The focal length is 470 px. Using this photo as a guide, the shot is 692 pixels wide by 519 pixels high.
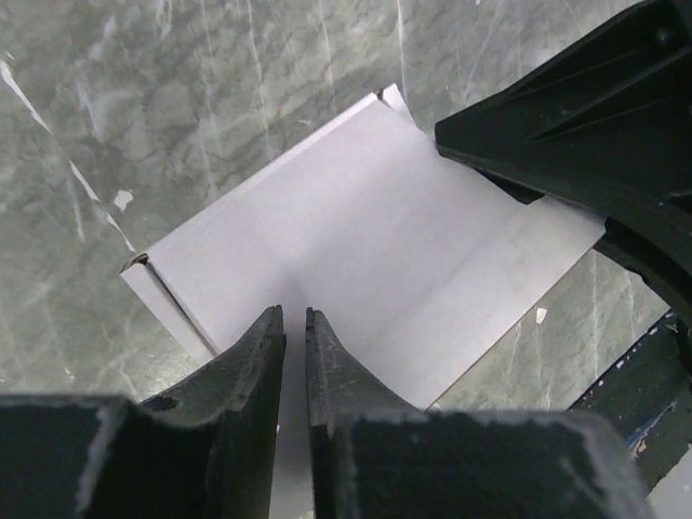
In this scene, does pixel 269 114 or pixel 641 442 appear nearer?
pixel 269 114

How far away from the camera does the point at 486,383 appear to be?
28.2 centimetres

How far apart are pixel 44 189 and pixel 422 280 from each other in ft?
0.478

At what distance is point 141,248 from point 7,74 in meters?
0.079

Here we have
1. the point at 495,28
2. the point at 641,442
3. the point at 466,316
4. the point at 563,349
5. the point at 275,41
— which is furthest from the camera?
the point at 641,442

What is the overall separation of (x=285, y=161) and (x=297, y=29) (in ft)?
0.204

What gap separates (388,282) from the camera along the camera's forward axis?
166 millimetres

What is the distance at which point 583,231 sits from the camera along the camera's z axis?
6.19 inches

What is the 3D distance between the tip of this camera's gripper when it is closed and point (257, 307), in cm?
2.2

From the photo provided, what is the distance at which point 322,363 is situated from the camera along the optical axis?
3.79 inches

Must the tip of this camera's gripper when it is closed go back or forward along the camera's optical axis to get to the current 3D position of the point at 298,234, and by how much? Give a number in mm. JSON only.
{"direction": "forward", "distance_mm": 31}

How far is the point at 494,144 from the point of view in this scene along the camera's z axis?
0.166 metres

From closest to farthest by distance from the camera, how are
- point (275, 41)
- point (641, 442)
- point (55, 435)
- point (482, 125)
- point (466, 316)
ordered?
point (55, 435), point (466, 316), point (482, 125), point (275, 41), point (641, 442)

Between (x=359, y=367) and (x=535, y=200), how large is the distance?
0.105 metres

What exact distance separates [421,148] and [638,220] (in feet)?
0.289

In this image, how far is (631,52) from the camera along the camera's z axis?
0.150 metres

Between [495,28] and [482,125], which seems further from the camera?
[495,28]

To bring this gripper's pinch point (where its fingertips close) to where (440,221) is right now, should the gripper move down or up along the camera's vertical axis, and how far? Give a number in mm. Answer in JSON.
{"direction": "up", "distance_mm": 33}

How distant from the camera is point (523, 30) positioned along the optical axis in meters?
0.261

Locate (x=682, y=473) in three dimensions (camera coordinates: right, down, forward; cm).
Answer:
(26.3, 16.7, 38.0)

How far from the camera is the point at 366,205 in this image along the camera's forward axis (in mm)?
185

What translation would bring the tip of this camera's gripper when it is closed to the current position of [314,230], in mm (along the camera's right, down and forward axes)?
(4, -29, 31)

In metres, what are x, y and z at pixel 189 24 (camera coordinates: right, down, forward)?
(-0.064, -0.096, 0.186)

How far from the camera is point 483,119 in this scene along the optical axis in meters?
0.172

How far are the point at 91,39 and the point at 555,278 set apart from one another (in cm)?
18.7

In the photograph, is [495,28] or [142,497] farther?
[495,28]

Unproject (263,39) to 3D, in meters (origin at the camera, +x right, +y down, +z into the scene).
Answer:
(-0.036, -0.095, 0.200)
